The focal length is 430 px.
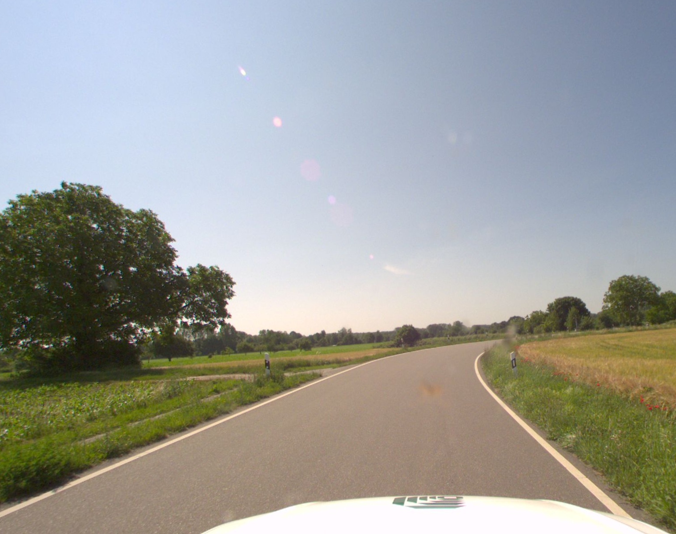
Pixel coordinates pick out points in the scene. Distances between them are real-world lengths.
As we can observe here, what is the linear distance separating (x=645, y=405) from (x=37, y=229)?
35.7 metres

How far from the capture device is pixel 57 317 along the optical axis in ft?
107

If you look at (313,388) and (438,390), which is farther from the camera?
(313,388)

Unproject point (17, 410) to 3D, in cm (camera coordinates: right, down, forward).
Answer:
(-1187, 554, 1851)

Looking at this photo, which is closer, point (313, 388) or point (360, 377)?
point (313, 388)

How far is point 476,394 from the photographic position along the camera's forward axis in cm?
1047

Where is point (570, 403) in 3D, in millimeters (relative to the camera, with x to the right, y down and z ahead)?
(3849, 2204, 6341)

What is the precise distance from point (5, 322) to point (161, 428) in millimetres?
32203

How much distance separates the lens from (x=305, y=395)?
11347mm

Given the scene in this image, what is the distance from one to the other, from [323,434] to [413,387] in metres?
6.04

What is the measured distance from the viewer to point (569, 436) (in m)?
5.02

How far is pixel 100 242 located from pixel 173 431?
111 ft

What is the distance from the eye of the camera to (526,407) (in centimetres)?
740

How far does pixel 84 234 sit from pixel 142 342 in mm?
10539

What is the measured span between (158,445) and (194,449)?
81cm

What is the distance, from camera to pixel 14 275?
32.3 meters

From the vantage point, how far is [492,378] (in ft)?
42.8

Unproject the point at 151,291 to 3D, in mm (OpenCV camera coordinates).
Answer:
(-13805, 2179, 36830)

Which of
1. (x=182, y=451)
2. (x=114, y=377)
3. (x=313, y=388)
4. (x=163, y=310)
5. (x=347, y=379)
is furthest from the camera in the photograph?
(x=163, y=310)

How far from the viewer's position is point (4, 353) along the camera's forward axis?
39.3m

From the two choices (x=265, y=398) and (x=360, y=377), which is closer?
(x=265, y=398)

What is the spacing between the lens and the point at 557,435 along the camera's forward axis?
17.2 feet

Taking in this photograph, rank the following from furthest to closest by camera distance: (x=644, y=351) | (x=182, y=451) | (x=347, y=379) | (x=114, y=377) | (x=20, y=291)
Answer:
(x=20, y=291) > (x=114, y=377) > (x=644, y=351) > (x=347, y=379) > (x=182, y=451)
